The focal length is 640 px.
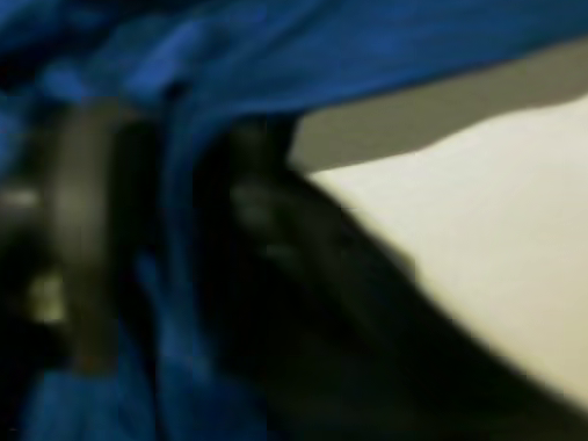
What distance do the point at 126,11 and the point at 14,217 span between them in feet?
0.18

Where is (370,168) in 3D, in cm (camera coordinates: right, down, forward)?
(1.5, -1.1, 13.6)

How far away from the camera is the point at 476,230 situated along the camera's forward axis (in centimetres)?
13.7

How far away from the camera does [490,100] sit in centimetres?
13.1

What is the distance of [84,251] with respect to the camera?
0.08 m

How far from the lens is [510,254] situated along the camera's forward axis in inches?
5.41

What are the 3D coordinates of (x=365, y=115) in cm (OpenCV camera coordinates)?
(1.4, -2.2, 13.4)

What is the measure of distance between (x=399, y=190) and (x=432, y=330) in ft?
0.23

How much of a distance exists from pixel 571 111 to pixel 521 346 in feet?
0.16

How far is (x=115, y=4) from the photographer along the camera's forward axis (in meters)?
0.12

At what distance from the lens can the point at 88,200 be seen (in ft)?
0.27

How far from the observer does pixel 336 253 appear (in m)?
0.08

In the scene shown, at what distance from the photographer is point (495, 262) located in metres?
0.14

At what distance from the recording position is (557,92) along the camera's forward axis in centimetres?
13.0

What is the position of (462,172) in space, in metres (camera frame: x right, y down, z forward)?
(0.033, -0.010, 0.135)
